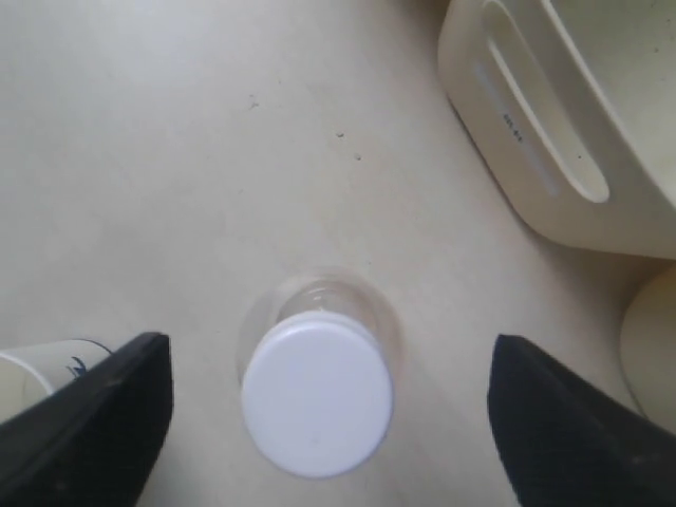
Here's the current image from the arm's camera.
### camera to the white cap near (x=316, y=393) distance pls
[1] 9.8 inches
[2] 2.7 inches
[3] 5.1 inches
3

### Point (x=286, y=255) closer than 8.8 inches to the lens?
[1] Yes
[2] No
2

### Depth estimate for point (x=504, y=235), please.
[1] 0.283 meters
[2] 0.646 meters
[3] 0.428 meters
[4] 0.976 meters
1

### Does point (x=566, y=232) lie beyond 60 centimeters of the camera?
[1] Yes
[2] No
2

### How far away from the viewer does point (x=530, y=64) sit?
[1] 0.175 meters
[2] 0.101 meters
1

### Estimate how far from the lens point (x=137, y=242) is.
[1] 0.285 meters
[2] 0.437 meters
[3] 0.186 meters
1

